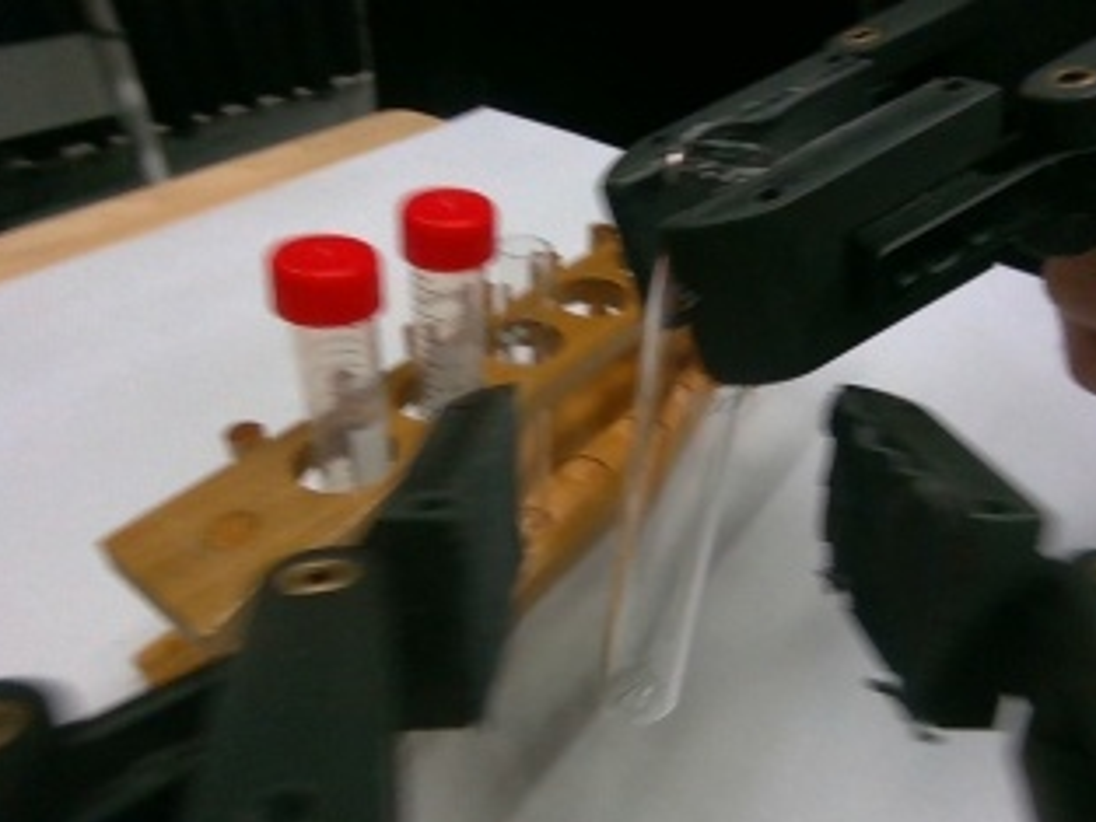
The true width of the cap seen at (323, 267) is 18 mm.
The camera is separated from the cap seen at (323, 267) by 139 mm.
